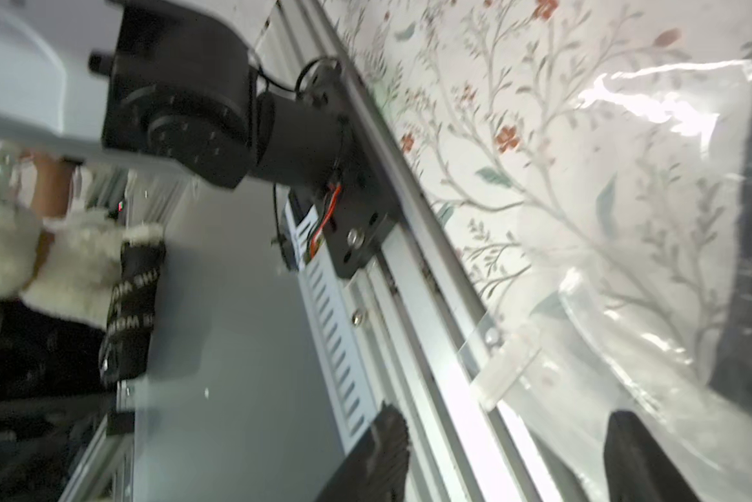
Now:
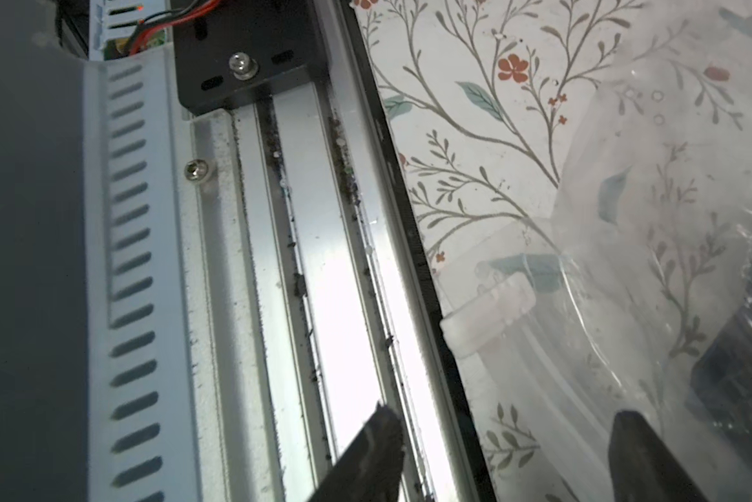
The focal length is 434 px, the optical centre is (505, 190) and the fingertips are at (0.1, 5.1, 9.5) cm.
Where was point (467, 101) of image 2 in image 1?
[485, 184]
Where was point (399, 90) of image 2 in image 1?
[443, 200]
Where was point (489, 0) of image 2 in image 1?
[477, 92]
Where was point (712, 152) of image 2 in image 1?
[683, 119]
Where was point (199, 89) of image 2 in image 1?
[344, 263]
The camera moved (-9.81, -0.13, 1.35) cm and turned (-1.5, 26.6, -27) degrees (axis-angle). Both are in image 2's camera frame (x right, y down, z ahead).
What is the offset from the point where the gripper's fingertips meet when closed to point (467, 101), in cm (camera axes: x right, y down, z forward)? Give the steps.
Match in image 1: (485, 184)
Lens distortion: small
Corrected for the turn = (485, 184) rotated by (1.5, -26.6, 27) degrees = (280, 110)
Parallax in x = 280 - 467 = -187 px
Pixels from centre = 280 - 505 = -225 px
Depth = (focal length * move right - pixels from centre * move ahead) / parallax = (434 * (-9.81) - (-225) * 1.35) / (-187) = (-4257.54 - (-303.75)) / (-187) = -3953.79 / (-187) = 21.1 cm
Right of the camera: about -1.9 cm
Down from the camera: about -4.1 cm
Offset = (right, down, depth) - fingertips = (-1.9, -4.1, 21.1) - (0.1, 5.1, 9.5) = (-2.0, -9.2, 11.6) cm
Would closing now pinch that exact spot? no
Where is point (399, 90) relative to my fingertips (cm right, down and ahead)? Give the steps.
Match in image 1: (443, 200)
Lens distortion: small
Corrected for the turn = (443, 200) rotated by (1.5, -26.6, 27) degrees = (219, 101)
Parallax in x = 219 - 399 = -180 px
Pixels from centre = 219 - 505 = -286 px
Depth = (focal length * move right - pixels from centre * move ahead) / parallax = (434 * (-9.81) - (-286) * 1.35) / (-180) = (-4257.54 - (-386.1)) / (-180) = -3871.44 / (-180) = 21.5 cm
Right of the camera: about -5.3 cm
Down from the camera: about -4.6 cm
Offset = (right, down, depth) - fingertips = (-5.3, -4.6, 21.5) - (0.1, 5.1, 9.5) = (-5.4, -9.7, 12.0) cm
Would closing now pinch that exact spot? no
